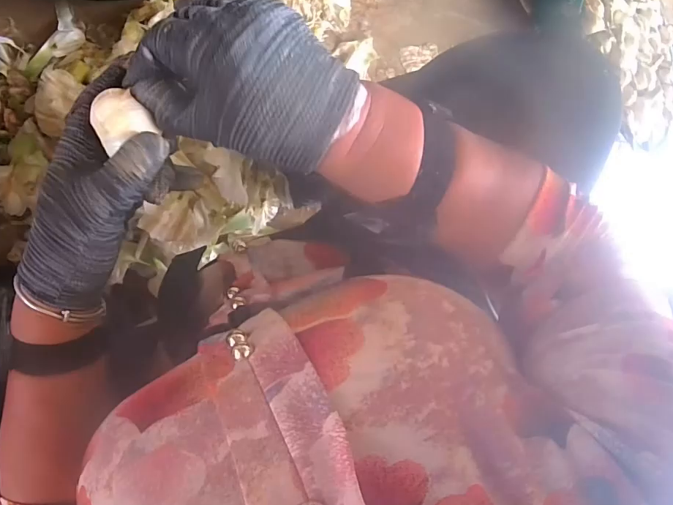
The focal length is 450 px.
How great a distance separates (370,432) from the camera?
0.592ft

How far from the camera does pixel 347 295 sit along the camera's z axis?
0.765ft

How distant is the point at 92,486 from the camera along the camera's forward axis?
0.590 ft

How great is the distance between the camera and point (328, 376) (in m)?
0.197

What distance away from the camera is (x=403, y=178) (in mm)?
246

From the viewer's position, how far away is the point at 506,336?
245 mm

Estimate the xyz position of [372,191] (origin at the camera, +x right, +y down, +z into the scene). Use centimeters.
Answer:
(2.0, -3.3, 24.6)

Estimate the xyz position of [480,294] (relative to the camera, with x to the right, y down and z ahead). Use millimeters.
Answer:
(94, 27, 278)

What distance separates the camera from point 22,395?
231 millimetres

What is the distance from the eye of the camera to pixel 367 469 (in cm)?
16.8

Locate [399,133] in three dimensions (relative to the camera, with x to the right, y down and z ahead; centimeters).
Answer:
(3.7, -6.5, 24.4)

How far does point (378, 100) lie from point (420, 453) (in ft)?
0.596

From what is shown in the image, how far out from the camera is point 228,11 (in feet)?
0.658
